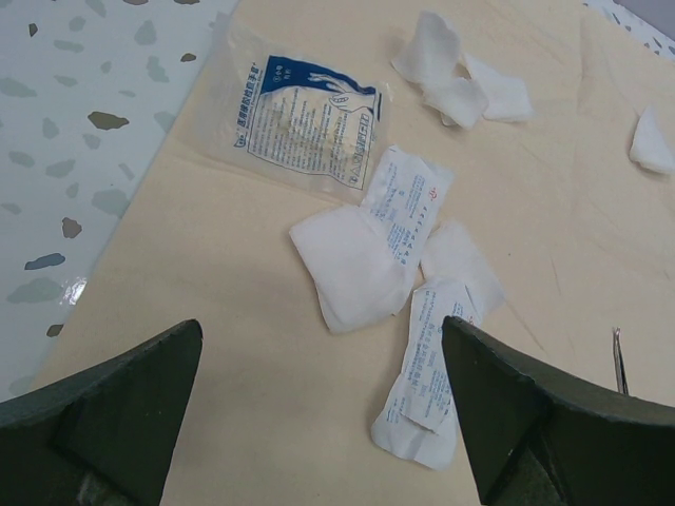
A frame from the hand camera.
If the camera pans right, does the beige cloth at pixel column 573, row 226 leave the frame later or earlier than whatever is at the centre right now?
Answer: later
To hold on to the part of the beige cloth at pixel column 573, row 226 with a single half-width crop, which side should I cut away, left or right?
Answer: left
